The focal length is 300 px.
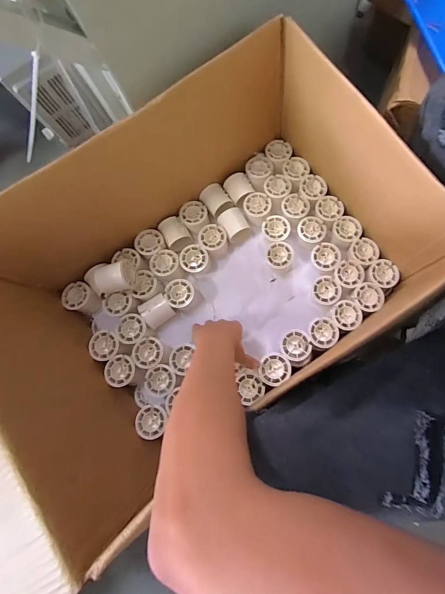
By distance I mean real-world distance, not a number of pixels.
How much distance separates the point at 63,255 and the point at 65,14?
0.340 m

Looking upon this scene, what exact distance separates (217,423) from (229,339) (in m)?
0.179

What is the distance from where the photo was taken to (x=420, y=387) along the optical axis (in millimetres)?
335

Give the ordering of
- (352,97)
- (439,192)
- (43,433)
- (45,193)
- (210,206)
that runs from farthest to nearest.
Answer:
(210,206)
(43,433)
(45,193)
(352,97)
(439,192)

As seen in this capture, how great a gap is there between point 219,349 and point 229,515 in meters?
0.225

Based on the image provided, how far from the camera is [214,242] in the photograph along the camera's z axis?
0.607 meters

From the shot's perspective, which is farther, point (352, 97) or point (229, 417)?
point (352, 97)

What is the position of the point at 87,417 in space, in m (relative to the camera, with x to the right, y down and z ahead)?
(-0.219, 0.200, 0.553)

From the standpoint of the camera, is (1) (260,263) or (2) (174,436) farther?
(1) (260,263)

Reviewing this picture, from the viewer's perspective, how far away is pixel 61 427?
51.8 centimetres

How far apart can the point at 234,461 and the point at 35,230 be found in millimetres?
441

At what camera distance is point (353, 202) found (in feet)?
1.759

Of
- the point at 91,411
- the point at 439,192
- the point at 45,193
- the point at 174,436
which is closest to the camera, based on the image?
the point at 174,436

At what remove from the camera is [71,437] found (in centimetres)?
50.5

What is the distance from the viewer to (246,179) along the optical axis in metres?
0.619

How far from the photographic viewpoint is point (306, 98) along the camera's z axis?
1.534 feet

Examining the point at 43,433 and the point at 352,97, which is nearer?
the point at 352,97

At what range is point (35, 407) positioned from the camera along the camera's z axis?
54.1 centimetres

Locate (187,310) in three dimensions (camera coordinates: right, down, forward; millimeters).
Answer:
(-66, 26, 643)

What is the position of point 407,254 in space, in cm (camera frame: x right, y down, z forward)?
(30.6, -7.1, 45.3)

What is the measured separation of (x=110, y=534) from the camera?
352mm

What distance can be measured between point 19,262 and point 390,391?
0.566 meters

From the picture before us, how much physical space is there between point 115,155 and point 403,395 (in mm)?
488
